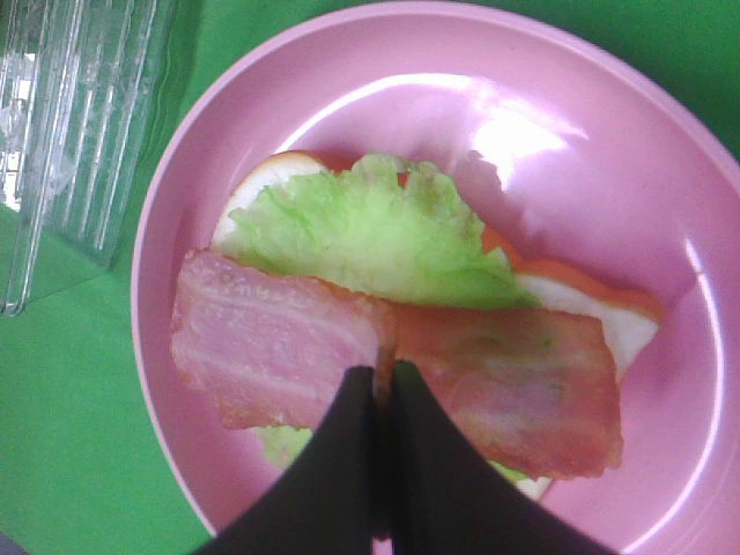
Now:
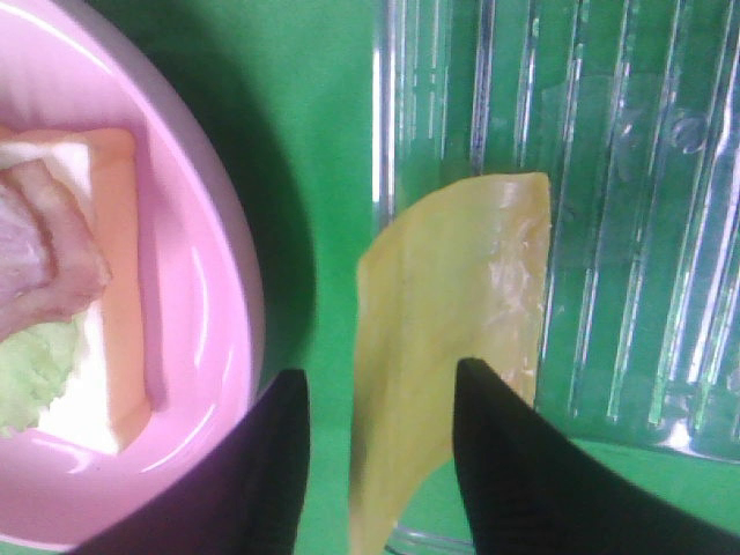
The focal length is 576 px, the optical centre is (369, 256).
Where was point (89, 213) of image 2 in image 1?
[619, 388]
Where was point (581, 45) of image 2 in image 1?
out of view
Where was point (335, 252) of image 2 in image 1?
out of view
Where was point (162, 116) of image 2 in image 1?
out of view
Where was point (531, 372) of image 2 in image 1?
out of view
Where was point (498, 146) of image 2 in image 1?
out of view
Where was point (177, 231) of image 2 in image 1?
[651, 413]
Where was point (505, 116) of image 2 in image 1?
out of view
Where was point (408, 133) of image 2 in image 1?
out of view
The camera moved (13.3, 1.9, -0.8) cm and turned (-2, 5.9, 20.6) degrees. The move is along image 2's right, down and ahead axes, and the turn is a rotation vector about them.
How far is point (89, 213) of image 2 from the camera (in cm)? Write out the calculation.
Same point in image 1: (619, 388)
Lens distortion: small
With the camera's turn undone = (619, 388) rotated by (2, -5.9, -20.6) degrees = (577, 281)
Disparity in x = 577 − 89 = 488 px
Pixels from centre = 577 − 369 = 208 px
Depth = (focal length × move right − pixels from centre × move ahead) / disparity = (576 × 13.3 − 208 × (-0.8)) / 488 = (7660.8 − (-166.4)) / 488 = 7827.2 / 488 = 16.0 cm
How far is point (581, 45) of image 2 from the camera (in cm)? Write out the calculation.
Same point in image 1: out of view, so can't triangulate
Depth ≈ 14.1 cm
